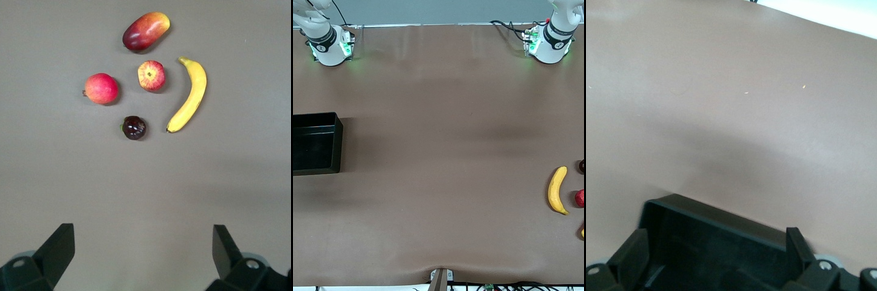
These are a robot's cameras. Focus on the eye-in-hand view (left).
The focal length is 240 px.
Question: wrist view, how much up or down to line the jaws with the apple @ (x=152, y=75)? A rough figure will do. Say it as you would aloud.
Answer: Up twenty centimetres.

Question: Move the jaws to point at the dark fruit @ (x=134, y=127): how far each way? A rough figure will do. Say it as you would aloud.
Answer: Left five centimetres and up seven centimetres.

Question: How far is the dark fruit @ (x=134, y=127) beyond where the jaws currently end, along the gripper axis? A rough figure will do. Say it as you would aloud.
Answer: Forty-two centimetres.

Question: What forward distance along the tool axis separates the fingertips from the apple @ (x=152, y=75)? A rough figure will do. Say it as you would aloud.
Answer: Forty centimetres.

